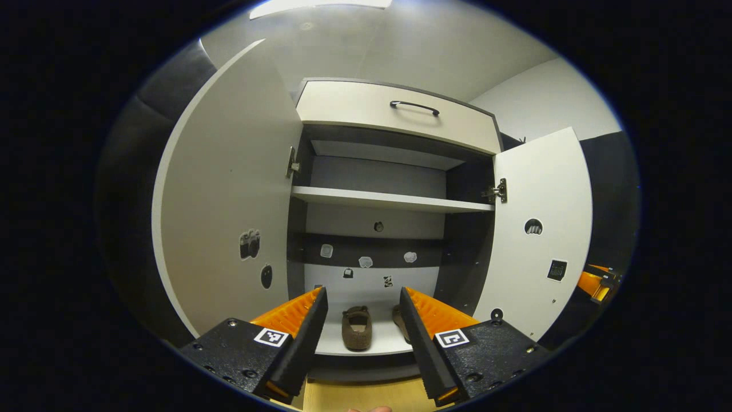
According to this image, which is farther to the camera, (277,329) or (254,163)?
(254,163)

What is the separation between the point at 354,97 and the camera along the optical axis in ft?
1.06

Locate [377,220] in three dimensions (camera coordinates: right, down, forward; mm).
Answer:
(32, 43, 563)

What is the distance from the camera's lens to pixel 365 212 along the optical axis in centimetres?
56.0

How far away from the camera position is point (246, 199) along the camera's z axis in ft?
0.52

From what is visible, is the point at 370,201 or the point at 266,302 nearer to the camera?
the point at 266,302

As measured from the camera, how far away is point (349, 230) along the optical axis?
1.826 ft

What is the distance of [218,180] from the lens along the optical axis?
109 millimetres

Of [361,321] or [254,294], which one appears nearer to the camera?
[254,294]

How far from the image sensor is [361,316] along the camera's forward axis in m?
0.42

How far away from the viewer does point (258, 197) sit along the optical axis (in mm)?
189

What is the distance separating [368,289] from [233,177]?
56.0 cm

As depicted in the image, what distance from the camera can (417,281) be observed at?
22.09 inches

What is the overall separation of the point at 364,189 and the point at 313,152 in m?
0.20

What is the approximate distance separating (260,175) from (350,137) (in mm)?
242

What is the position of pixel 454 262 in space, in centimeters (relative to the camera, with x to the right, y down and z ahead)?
(27.2, 19.2, 49.7)

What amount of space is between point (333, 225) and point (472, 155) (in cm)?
45.3

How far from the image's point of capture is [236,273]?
0.13m

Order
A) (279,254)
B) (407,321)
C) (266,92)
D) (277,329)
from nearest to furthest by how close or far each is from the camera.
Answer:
(277,329) < (407,321) < (266,92) < (279,254)

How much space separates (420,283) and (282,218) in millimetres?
510

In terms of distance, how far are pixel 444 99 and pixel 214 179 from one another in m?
0.47

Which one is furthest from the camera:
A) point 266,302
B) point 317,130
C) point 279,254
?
point 317,130

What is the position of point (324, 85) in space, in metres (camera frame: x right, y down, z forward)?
(-0.096, -0.316, 0.319)
